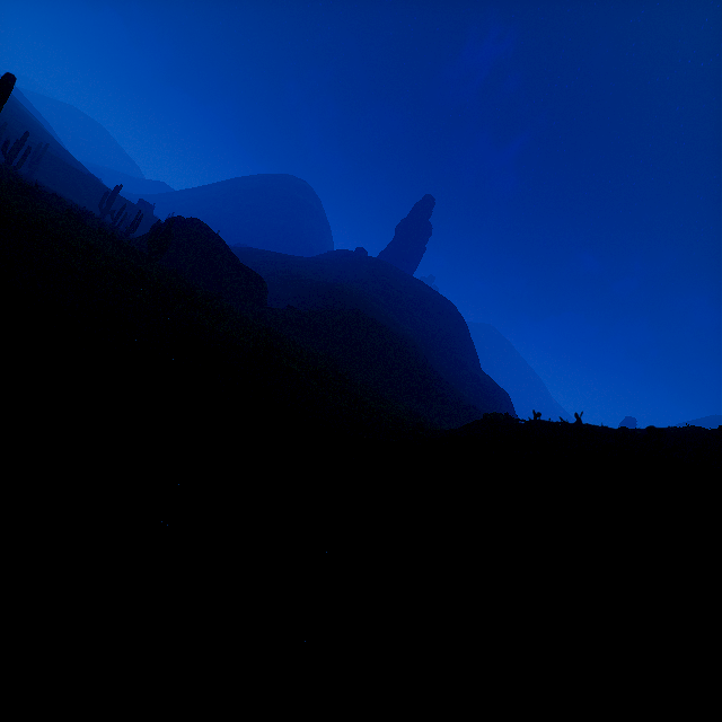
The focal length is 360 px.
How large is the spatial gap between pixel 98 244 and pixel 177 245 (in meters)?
16.0

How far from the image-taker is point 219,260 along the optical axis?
31.1 meters

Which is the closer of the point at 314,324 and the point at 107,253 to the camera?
the point at 107,253

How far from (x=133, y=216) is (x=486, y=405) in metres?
69.1

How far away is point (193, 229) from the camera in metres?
31.6

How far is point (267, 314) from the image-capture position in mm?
32031

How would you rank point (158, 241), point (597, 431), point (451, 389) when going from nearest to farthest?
point (597, 431) → point (158, 241) → point (451, 389)

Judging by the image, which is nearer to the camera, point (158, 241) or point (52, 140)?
point (158, 241)

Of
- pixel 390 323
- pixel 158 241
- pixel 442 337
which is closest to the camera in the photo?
pixel 158 241

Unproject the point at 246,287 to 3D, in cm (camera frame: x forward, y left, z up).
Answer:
(3216, 1020, 658)

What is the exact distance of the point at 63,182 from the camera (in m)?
56.1

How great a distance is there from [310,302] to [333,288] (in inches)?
328

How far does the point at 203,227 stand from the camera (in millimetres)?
32438

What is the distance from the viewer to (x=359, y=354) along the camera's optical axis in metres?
35.3

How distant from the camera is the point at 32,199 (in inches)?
722

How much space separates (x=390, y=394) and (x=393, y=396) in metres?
0.64

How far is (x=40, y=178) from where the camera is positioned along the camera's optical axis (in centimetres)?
5244

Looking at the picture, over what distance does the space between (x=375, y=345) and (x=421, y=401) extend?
7506mm

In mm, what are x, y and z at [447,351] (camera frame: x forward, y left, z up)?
(66000, -15778, 1753)

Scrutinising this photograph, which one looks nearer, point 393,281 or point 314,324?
point 314,324

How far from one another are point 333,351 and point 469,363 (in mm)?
47554

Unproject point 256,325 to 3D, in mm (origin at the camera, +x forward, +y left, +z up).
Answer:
(21406, 6188, 2107)

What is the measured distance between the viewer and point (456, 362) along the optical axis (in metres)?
65.5
